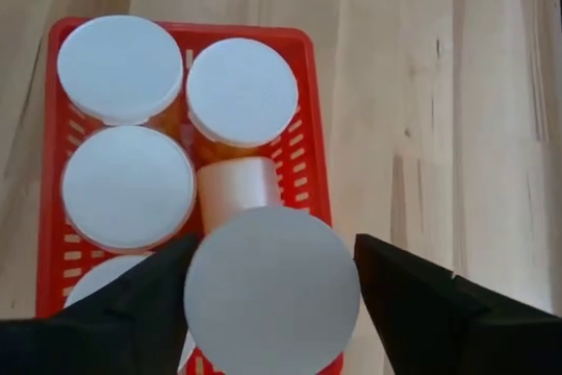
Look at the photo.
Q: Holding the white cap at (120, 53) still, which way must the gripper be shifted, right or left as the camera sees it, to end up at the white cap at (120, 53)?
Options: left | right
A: left
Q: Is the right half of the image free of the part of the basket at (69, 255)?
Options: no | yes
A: yes
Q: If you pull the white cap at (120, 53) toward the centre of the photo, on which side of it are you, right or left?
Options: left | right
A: right
